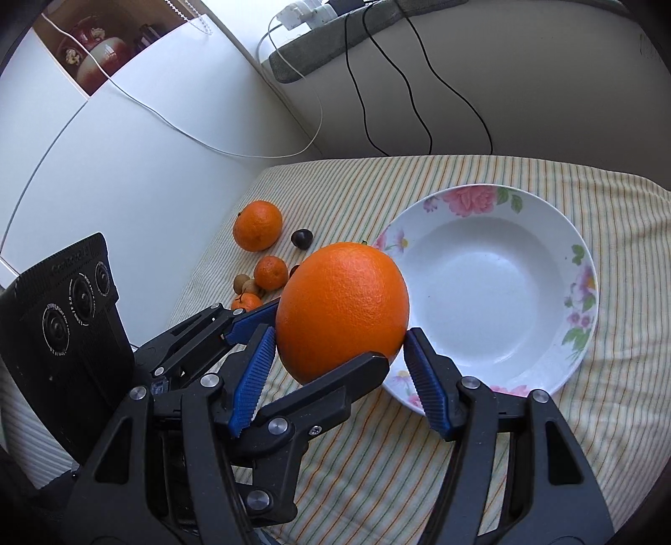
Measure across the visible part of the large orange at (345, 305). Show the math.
True size ≈ 6.2 cm
Endpoints: (275, 326), (406, 288)
Size in pixels = √((406 − 275)² + (326 − 288)²) = 136 px
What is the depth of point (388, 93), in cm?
35.8
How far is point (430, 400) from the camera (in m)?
0.077
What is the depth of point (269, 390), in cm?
21.5
